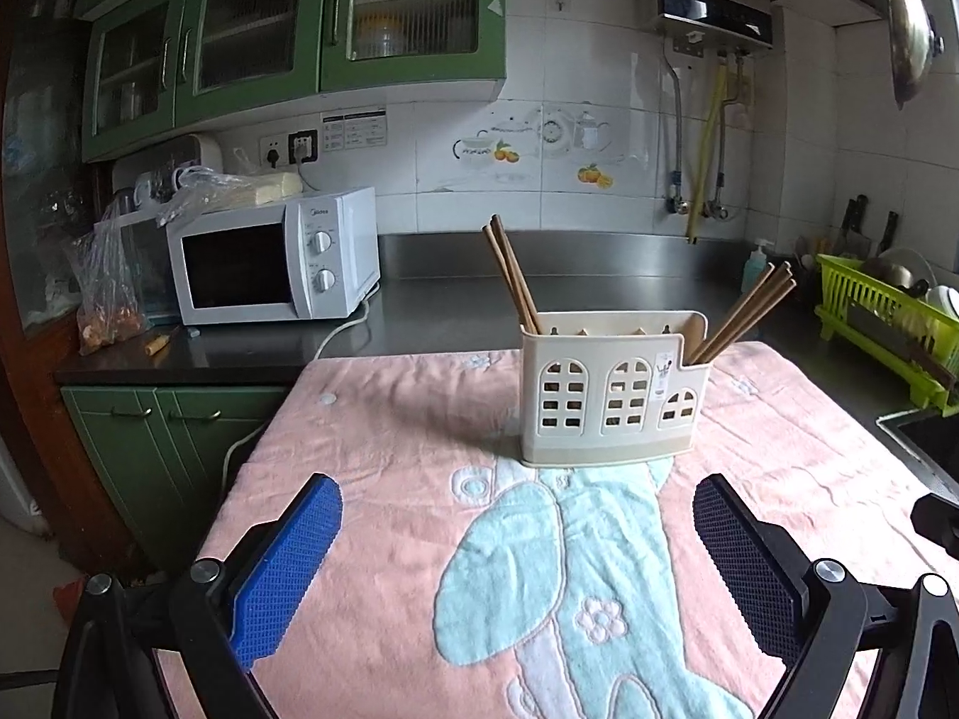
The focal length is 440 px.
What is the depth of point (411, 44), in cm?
75.9
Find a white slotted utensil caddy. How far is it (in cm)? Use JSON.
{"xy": [610, 393], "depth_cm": 40.1}
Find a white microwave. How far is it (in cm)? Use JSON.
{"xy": [294, 259], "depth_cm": 74.1}
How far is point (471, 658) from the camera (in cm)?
24.0
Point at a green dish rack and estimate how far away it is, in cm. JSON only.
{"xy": [842, 281], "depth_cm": 73.3}
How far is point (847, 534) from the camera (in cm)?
31.0
